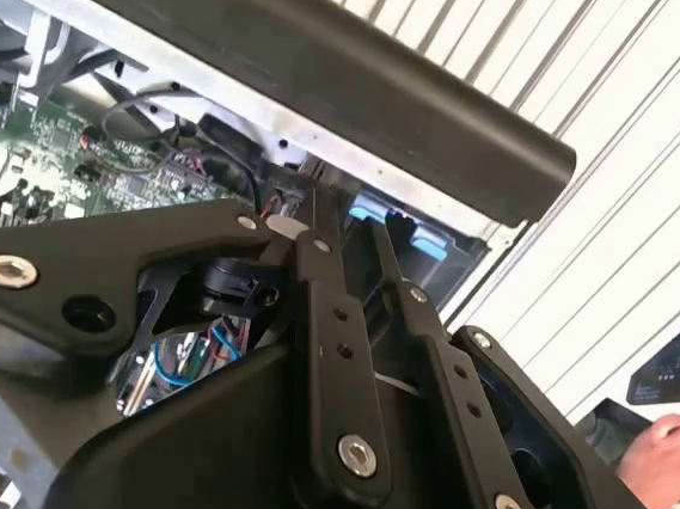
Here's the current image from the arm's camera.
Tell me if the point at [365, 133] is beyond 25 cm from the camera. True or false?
False
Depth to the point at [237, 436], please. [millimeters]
It's roughly 70 mm from the lens.
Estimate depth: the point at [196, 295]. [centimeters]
Close to 10.8 cm.
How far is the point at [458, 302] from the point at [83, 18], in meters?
Roughly 0.184 m.
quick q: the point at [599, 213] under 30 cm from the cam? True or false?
False
